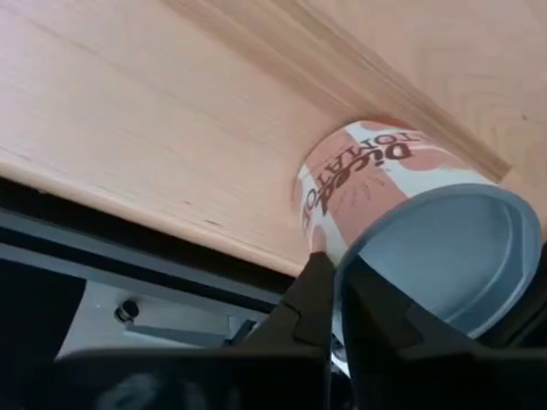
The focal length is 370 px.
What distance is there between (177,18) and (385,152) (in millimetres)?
72

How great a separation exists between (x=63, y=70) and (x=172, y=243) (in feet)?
0.22

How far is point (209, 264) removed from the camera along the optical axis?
15.2 centimetres

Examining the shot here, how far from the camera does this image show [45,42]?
10.4cm

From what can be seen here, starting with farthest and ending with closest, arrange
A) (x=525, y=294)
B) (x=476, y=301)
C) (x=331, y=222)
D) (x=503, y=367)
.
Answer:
1. (x=525, y=294)
2. (x=476, y=301)
3. (x=331, y=222)
4. (x=503, y=367)

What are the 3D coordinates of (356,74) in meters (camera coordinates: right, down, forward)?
(0.029, -0.045, 0.124)

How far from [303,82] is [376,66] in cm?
2.6

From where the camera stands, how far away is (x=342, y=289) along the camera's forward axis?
0.09 metres

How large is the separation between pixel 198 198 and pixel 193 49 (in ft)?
0.17

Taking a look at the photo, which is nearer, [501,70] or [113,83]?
[113,83]

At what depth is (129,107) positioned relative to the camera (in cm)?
11.7

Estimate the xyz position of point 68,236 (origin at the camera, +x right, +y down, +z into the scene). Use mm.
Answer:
(-69, 11, 130)

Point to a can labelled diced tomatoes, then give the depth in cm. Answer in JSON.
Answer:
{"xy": [397, 195], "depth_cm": 9.2}

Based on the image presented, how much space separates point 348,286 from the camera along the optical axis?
0.09 metres

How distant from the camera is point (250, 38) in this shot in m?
0.11

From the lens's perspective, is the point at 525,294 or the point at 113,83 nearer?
the point at 113,83

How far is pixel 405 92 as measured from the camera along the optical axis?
13.0cm

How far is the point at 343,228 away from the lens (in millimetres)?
99
